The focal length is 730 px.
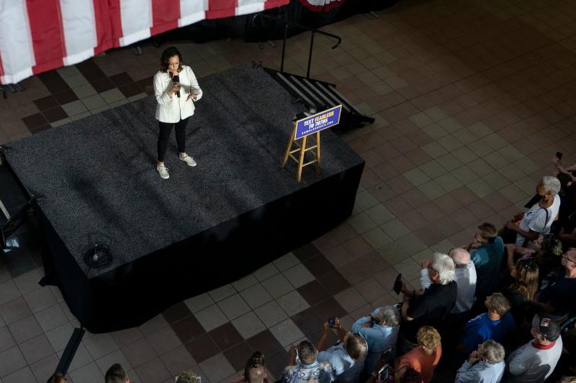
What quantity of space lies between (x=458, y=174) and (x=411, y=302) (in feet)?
13.0

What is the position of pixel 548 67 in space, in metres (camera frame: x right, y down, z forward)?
(4.31, -2.06, 12.10)

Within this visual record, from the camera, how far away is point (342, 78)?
11377 millimetres

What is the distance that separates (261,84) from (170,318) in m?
3.42

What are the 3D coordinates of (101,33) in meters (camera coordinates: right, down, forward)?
(-1.42, -1.21, 5.64)

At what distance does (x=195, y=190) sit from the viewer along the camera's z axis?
8.07 m

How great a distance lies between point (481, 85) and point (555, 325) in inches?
257

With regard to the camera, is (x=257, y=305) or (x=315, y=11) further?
(x=315, y=11)

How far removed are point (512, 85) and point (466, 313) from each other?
5.95m

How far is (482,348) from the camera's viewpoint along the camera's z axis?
5.65 meters

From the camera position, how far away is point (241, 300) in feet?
26.7

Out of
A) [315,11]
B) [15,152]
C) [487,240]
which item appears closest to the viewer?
[487,240]

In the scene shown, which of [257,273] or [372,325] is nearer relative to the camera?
[372,325]

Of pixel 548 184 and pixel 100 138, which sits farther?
pixel 100 138

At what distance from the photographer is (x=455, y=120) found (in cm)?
1085

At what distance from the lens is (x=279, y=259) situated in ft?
28.4

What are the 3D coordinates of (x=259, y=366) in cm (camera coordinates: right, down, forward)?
(-21, 127, 530)

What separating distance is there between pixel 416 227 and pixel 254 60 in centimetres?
401

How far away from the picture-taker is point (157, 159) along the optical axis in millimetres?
8354

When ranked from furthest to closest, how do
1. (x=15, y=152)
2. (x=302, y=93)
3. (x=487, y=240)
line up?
1. (x=302, y=93)
2. (x=15, y=152)
3. (x=487, y=240)

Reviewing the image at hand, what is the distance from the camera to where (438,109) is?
1102 cm

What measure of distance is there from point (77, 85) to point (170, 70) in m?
4.07

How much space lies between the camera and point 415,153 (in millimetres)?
10192
